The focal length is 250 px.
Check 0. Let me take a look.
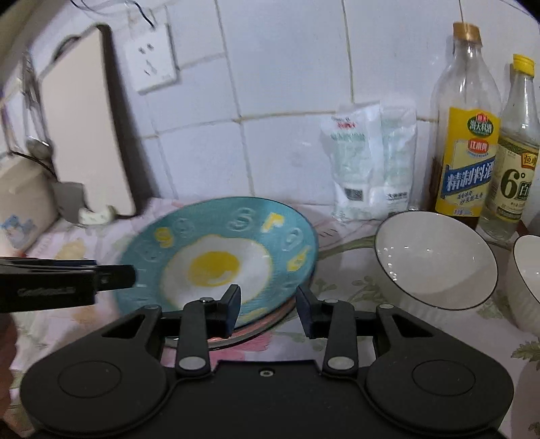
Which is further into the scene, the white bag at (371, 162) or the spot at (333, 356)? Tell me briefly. Looks like the white bag at (371, 162).
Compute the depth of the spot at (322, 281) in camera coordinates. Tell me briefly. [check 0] About 24.2 cm from the camera.
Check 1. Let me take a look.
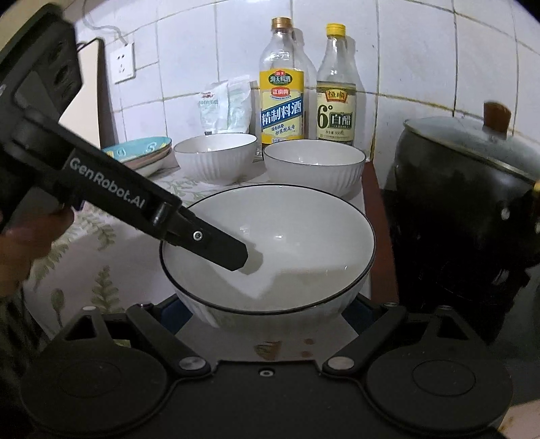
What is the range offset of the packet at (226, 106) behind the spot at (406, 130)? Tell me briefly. About 18.5 cm.
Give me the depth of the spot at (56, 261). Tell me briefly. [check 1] Around 21.0 cm.
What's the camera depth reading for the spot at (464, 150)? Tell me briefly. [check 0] Roughly 19.4 cm.
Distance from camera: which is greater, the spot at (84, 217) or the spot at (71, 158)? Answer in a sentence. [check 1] The spot at (84, 217) is the more distant one.
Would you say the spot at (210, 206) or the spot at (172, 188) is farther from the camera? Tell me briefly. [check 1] The spot at (172, 188), by depth.
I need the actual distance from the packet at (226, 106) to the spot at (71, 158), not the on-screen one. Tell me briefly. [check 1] 42.5 cm
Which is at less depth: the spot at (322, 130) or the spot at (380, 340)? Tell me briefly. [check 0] The spot at (380, 340), I think.
